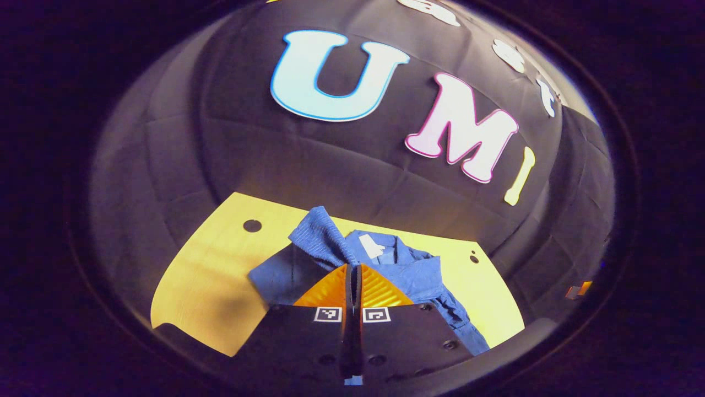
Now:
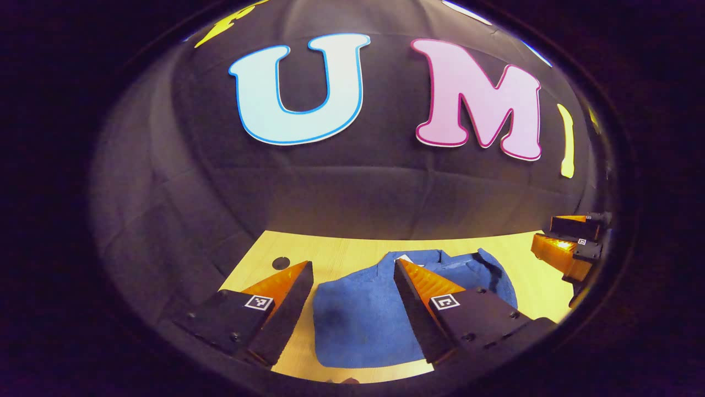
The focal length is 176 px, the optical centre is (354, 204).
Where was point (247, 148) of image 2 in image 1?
[259, 108]
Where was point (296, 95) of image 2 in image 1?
[330, 80]
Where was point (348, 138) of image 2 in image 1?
[353, 126]
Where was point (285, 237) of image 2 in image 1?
[256, 202]
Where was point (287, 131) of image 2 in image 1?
[308, 105]
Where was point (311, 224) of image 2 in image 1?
[285, 194]
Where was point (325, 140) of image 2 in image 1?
[335, 122]
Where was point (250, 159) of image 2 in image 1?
[256, 118]
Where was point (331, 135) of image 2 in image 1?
[342, 120]
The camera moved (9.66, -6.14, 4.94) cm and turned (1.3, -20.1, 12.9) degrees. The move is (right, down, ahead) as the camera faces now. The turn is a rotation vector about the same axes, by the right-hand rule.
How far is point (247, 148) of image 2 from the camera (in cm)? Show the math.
In image 1: (259, 108)
Lens distortion: too large to triangulate
Depth by eye ~ 34.2 cm
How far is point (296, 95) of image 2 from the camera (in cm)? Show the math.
In image 1: (330, 80)
Lens distortion: too large to triangulate
Depth by eye ~ 26.0 cm
